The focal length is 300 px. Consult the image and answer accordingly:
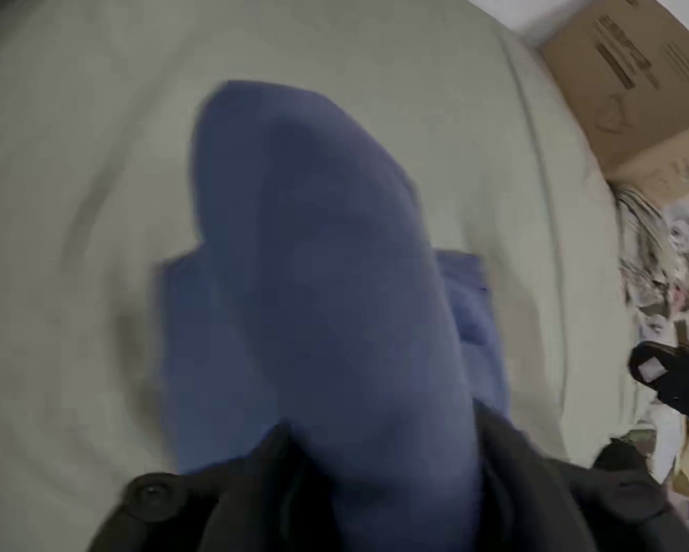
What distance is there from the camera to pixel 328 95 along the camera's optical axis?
0.25m

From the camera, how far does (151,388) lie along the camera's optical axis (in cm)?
14.5

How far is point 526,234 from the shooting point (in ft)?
1.03

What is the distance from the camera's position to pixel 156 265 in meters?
0.16

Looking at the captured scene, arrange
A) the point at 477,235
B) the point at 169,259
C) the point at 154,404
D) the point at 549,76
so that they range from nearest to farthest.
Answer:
1. the point at 154,404
2. the point at 169,259
3. the point at 477,235
4. the point at 549,76

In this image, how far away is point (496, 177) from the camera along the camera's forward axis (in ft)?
1.04

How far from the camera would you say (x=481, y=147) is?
1.061ft

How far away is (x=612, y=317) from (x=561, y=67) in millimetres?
835

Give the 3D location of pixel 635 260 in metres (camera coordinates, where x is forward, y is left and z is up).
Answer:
(0.473, -0.689, 0.027)

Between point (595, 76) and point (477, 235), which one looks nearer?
point (477, 235)

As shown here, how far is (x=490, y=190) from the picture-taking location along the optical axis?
0.30 metres

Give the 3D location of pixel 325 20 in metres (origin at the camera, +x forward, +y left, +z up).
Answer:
(0.285, 0.040, 0.322)

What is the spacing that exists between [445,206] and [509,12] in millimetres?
943

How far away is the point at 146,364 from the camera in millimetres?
148

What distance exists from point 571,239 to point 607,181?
1.432ft

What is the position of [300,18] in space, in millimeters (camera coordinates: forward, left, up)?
(270, 69, 310)

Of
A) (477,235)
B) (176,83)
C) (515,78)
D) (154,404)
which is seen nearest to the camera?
(154,404)

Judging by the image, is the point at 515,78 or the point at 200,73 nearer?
the point at 200,73

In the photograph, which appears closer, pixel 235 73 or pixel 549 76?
pixel 235 73

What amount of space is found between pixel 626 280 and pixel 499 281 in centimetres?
49.0

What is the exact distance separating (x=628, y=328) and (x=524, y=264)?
42.2cm

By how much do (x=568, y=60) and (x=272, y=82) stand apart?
1004mm

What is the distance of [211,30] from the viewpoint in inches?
8.62
